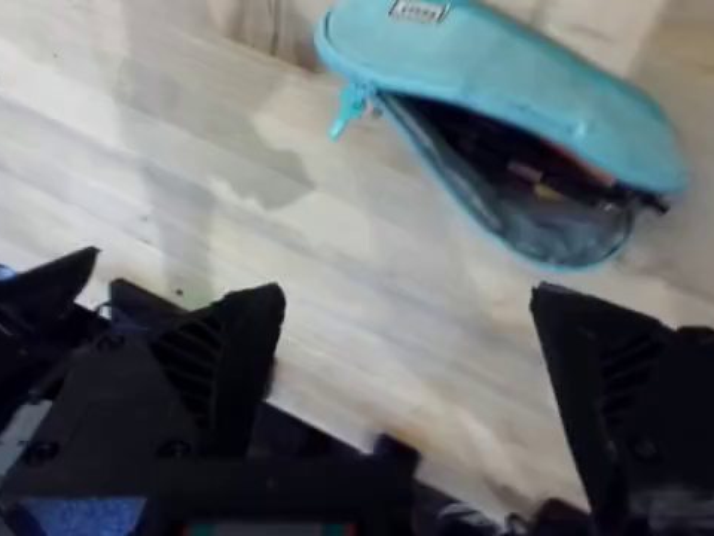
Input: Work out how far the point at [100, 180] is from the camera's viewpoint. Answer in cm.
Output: I'd estimate 56.1 cm.
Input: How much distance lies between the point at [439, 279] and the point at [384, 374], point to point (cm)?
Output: Just about 12.5 cm.
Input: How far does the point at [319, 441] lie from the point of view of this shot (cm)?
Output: I'd say 60.3 cm.
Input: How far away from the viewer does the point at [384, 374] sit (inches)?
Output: Looks like 20.4 in.
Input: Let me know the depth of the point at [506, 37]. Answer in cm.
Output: Depth: 30.6 cm.
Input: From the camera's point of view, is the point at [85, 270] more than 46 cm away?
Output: no
